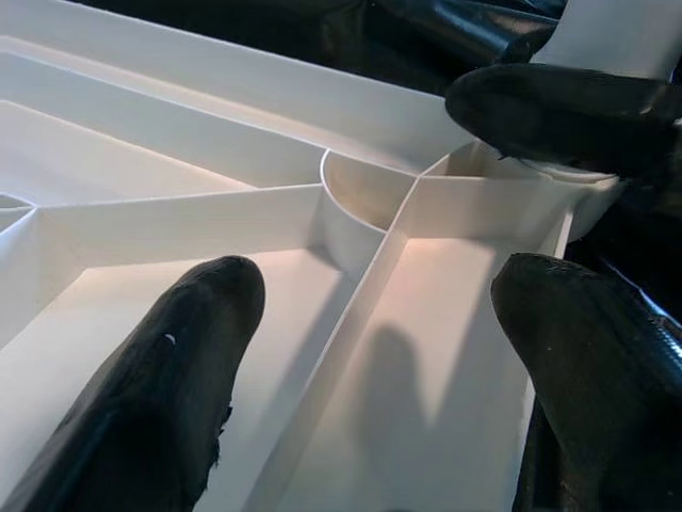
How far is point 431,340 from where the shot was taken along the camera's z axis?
143mm

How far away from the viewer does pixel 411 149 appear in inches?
7.84

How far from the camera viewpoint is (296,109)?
210mm

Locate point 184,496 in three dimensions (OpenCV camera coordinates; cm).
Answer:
(-2.5, 3.7, 6.6)

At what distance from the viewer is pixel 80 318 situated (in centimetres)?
14.6

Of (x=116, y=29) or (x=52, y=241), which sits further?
(x=116, y=29)

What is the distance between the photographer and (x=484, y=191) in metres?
0.162

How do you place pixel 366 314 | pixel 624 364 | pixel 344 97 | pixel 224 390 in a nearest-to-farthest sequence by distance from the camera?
pixel 624 364, pixel 224 390, pixel 366 314, pixel 344 97

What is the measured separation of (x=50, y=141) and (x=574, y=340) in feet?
0.763

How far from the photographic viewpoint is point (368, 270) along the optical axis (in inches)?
5.71

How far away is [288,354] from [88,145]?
0.484 ft

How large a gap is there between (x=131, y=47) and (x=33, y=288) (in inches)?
5.57

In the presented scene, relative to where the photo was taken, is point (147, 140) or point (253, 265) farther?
point (147, 140)

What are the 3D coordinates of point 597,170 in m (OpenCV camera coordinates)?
(0.091, -0.030, 0.155)

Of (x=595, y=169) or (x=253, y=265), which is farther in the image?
(x=595, y=169)

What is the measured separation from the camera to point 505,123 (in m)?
0.151

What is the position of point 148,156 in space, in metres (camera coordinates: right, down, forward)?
(-0.092, -0.046, 0.200)

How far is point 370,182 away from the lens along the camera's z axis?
6.56 inches

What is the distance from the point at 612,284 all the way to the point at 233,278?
0.069 metres

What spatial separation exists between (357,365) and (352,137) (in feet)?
0.376

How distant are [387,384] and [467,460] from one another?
0.030m

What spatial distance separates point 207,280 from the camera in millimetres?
81

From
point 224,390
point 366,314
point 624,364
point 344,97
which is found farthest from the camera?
point 344,97
